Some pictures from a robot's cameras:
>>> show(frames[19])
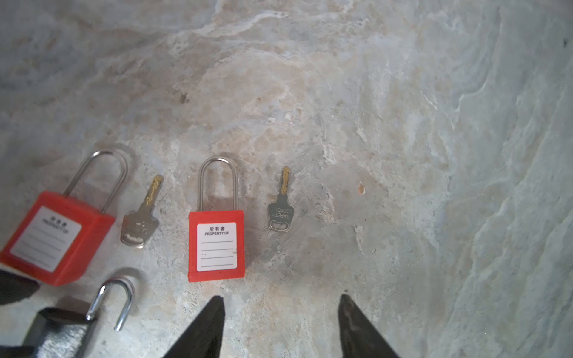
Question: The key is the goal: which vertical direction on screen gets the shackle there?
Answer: down

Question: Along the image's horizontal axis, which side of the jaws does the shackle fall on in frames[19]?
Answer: left

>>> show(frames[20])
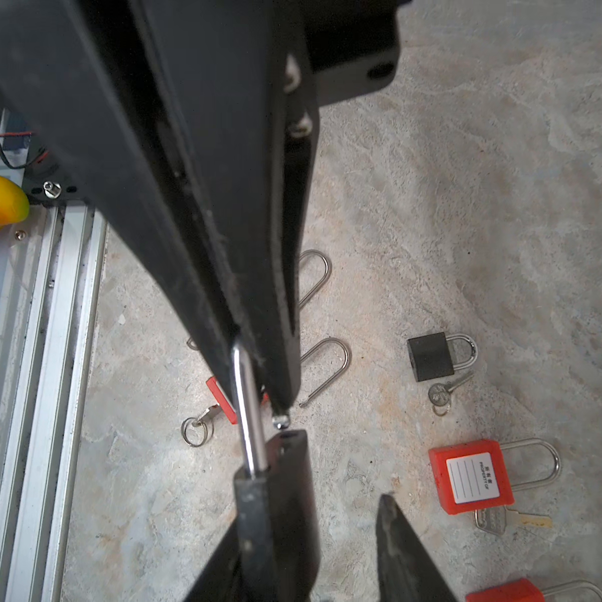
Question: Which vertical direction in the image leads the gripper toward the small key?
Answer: down

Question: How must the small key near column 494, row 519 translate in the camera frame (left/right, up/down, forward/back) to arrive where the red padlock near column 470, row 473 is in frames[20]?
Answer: left: 2.2 cm / up: 3.5 cm / back: 1.0 cm

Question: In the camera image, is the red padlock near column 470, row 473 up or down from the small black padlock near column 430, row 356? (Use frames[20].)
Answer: down

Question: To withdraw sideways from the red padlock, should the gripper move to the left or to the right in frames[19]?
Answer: right

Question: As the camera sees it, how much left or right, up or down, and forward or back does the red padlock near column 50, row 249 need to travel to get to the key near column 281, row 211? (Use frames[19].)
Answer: right: 14.7 cm / up: 1.7 cm / forward: 4.7 cm

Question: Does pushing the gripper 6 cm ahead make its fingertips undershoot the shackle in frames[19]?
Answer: yes

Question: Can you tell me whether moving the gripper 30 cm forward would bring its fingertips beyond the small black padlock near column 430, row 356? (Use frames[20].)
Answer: yes

